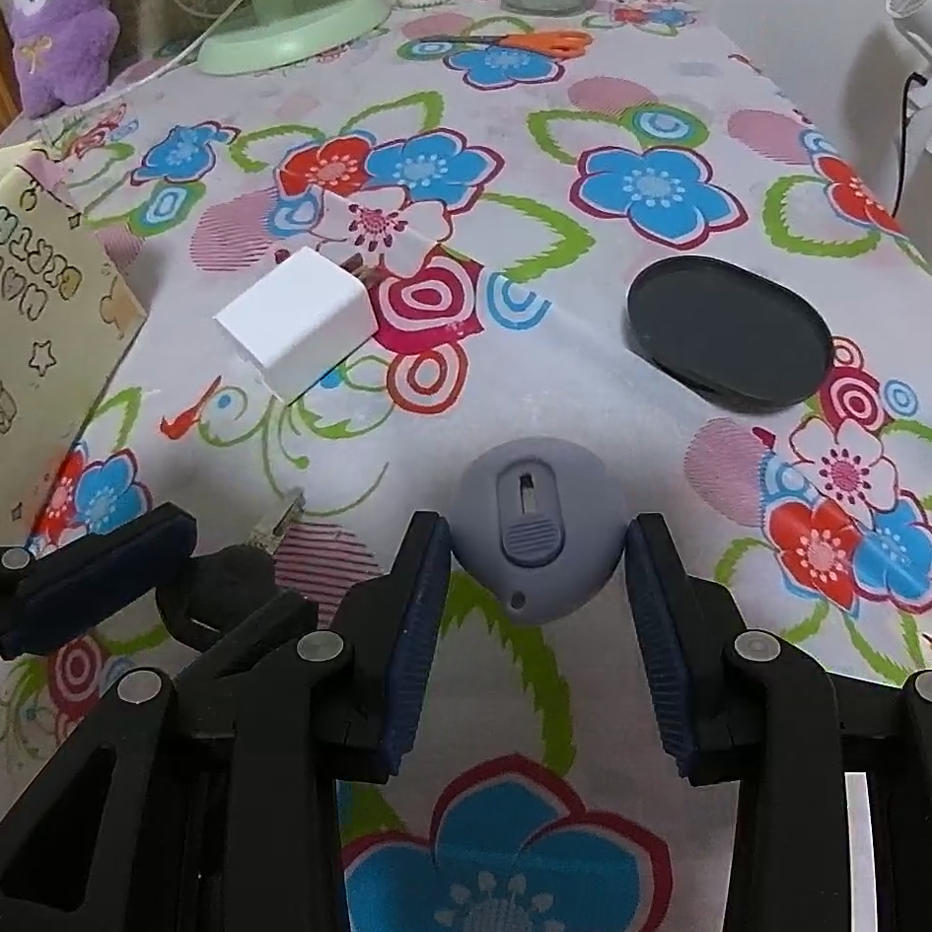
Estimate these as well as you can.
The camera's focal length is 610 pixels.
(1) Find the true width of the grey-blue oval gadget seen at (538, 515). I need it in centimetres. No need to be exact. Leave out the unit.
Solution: 4
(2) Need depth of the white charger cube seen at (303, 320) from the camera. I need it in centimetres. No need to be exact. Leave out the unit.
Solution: 19
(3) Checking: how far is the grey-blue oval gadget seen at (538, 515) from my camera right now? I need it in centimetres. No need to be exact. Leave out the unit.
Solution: 12
